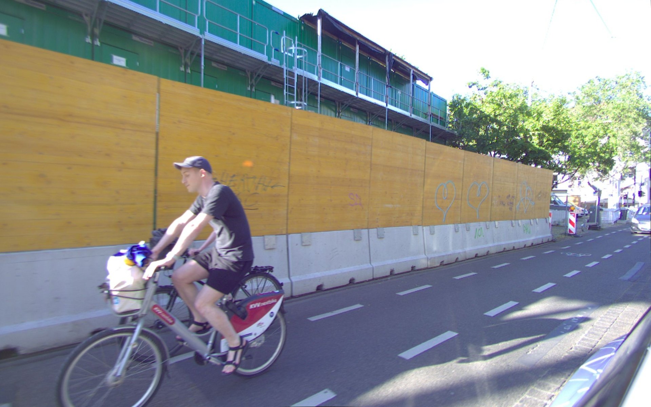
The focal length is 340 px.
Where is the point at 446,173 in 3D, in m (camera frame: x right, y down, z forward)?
(3.27, -0.66, 8.80)

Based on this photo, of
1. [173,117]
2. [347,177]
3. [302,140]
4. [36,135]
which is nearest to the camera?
[36,135]

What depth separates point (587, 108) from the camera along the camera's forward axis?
4863 centimetres

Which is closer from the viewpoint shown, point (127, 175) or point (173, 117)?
point (127, 175)

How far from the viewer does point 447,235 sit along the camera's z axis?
8902 millimetres

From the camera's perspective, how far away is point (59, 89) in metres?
3.59

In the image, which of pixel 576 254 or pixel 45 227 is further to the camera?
pixel 576 254

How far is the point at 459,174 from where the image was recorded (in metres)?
9.32

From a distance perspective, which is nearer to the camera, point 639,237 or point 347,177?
point 347,177

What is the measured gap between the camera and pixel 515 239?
1179cm

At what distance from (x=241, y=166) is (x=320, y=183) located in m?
1.55

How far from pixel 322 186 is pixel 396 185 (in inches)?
85.3

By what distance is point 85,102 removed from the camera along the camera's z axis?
147 inches

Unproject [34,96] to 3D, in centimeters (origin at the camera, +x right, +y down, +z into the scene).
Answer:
(-293, -102, 344)

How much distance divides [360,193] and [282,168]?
1.89 meters

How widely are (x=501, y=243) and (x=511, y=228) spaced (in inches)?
44.2

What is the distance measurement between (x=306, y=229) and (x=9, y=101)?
13.2 ft

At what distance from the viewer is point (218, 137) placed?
4767 mm

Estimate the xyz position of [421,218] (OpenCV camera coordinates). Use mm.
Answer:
(2409, 445, 8104)

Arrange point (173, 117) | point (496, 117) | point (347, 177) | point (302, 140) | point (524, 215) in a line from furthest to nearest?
point (496, 117) > point (524, 215) > point (347, 177) > point (302, 140) > point (173, 117)

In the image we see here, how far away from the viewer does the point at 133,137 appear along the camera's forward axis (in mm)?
4082

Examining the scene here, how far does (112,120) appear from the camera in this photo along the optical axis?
3.92 meters

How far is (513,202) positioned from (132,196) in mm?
11986
